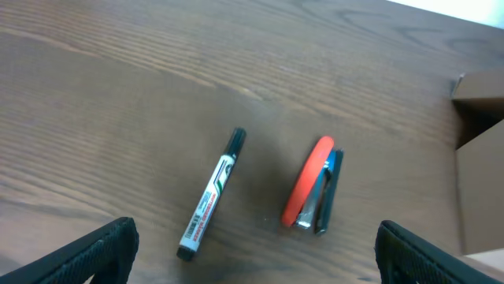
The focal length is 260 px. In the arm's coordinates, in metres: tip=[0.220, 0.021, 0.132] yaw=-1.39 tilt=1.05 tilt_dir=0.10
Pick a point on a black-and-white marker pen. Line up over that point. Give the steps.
Black-and-white marker pen: at (194, 231)
Spot straight below the gripper: (230, 275)
Error right in the image ≈ -0.032 m
Error up in the image ≈ 0.031 m
Image right, in the arm's axes = (cos(yaw), sin(yaw)) = (cos(-1.39), sin(-1.39)) = (0.180, -0.984)
Image up, in the arm's axes = (-sin(yaw), cos(yaw)) = (0.984, 0.180)
Move = error right × image right + error up × image up = -0.032 × (0.180, -0.984) + 0.031 × (0.984, 0.180) = (0.025, 0.037) m
Target = tip + move = (0.220, 0.021) + (0.025, 0.037) = (0.245, 0.058) m
Distance to move = √(0.025² + 0.037²) = 0.045 m
Lined up to begin with (within 0.02 m)? 0.045 ≥ 0.02, so no
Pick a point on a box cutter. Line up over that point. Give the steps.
Box cutter: at (323, 165)
Spot straight below the gripper: (230, 275)
Error right in the image ≈ 0.086 m
Error up in the image ≈ 0.099 m
Image right, in the arm's axes = (cos(yaw), sin(yaw)) = (cos(-1.39), sin(-1.39)) = (0.180, -0.984)
Image up, in the arm's axes = (-sin(yaw), cos(yaw)) = (0.984, 0.180)
Move = error right × image right + error up × image up = 0.086 × (0.180, -0.984) + 0.099 × (0.984, 0.180) = (0.113, -0.067) m
Target = tip + move = (0.220, 0.021) + (0.113, -0.067) = (0.333, -0.046) m
Distance to move = √(0.113² + (-0.067)²) = 0.131 m
Lined up to begin with (within 0.02 m)? 0.131 ≥ 0.02, so no
